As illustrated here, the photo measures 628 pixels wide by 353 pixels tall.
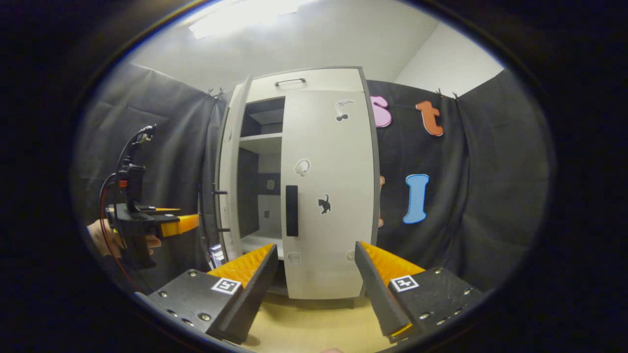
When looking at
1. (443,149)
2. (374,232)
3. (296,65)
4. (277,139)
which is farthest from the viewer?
(296,65)

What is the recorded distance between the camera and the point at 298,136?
0.450 meters

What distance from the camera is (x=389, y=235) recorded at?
2.502 feet

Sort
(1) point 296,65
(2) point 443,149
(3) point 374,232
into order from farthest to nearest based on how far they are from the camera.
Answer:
(1) point 296,65 → (2) point 443,149 → (3) point 374,232

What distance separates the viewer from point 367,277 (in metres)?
0.099

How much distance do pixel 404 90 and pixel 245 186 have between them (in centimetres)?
114.6

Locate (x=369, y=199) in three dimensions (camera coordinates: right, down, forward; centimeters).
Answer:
(15.2, 6.0, 41.5)

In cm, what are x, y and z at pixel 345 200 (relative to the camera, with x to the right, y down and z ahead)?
(8.5, 6.2, 42.3)

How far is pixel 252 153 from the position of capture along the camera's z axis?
701 mm

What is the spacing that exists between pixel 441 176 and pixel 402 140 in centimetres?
35.2

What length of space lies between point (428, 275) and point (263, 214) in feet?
2.641

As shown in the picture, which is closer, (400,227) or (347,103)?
(347,103)

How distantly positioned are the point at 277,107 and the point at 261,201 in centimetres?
52.6

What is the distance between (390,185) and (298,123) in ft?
1.959

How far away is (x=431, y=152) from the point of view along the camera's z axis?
731 mm

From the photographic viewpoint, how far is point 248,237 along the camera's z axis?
2.082ft

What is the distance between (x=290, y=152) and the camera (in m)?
0.450

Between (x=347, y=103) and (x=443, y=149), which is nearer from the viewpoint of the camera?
(x=347, y=103)

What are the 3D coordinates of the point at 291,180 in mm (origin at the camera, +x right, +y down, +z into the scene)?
(-65, 1, 444)

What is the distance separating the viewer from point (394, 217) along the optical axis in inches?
29.97

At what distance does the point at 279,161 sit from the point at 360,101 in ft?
1.627

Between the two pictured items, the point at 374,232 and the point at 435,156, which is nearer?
the point at 374,232

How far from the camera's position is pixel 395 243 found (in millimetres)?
756
